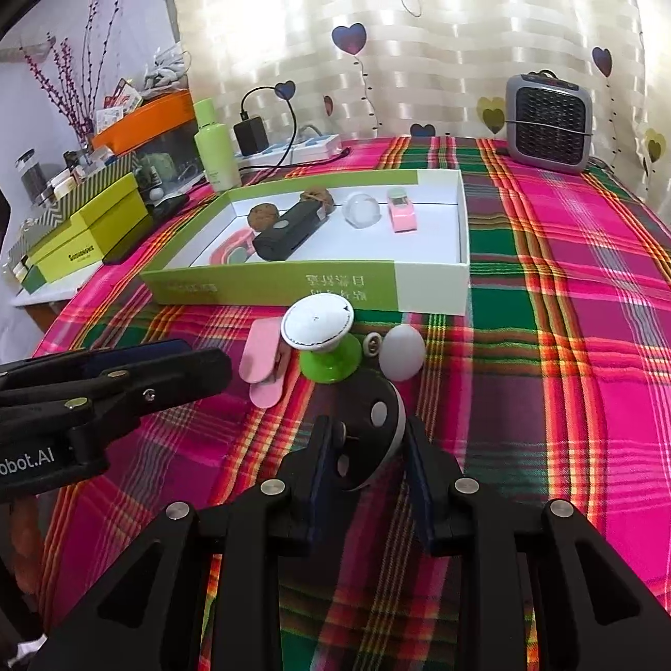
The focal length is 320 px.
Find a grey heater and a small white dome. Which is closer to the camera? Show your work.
Grey heater: at (547, 121), depth ≈ 27.1 cm
Small white dome: at (402, 352), depth ≈ 13.7 cm
Compare the depths: 13.7 < 27.1
Answer: small white dome
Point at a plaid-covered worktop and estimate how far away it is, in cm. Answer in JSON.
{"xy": [625, 361], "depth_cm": 13.2}
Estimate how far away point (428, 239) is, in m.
0.224
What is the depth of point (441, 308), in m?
0.169
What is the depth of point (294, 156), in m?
0.424
